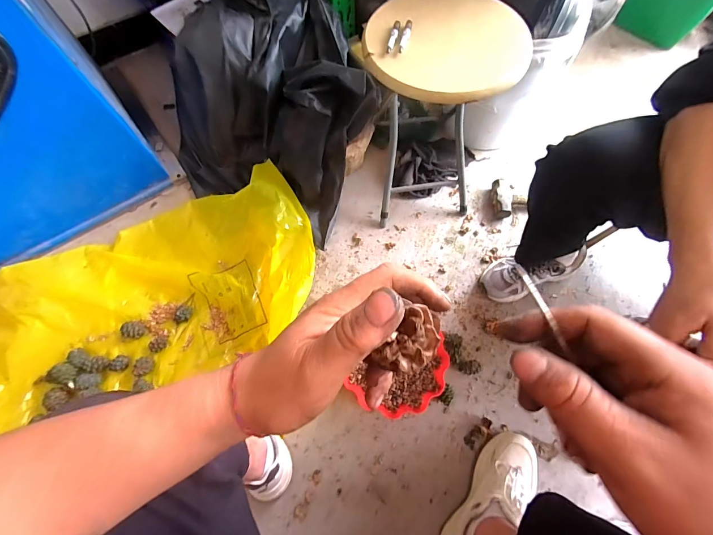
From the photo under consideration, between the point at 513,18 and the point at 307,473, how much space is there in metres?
0.961

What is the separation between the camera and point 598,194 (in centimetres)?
47.4

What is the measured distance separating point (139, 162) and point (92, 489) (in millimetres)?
918

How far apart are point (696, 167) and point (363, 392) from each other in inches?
25.29

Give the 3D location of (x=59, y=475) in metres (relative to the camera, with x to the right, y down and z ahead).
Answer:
(-0.160, 0.112, 0.181)

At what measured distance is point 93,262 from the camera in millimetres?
842

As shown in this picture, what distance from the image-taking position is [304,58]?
92.8 centimetres

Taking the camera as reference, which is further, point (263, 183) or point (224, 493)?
point (263, 183)

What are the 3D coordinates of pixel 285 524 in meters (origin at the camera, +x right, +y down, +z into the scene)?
(-0.137, 0.503, 0.651)

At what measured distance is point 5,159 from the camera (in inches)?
26.55

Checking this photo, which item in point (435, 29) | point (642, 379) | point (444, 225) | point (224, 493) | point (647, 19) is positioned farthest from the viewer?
point (647, 19)

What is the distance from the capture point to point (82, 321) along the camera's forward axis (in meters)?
0.799

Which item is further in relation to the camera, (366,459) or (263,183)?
(263,183)

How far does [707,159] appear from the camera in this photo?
36.8cm

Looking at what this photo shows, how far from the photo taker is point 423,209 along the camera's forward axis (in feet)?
3.022

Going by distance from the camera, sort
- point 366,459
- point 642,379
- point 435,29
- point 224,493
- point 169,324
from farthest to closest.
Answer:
point 169,324, point 366,459, point 435,29, point 224,493, point 642,379

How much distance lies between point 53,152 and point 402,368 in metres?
0.944

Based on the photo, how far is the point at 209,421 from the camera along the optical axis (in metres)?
0.192

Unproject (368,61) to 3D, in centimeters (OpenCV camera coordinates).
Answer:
(2.2, -35.4, 54.7)

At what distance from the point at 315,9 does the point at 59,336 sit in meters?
1.063

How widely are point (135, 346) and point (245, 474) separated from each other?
44.4 centimetres

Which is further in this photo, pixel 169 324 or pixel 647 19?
pixel 647 19

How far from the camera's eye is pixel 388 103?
2.322 feet
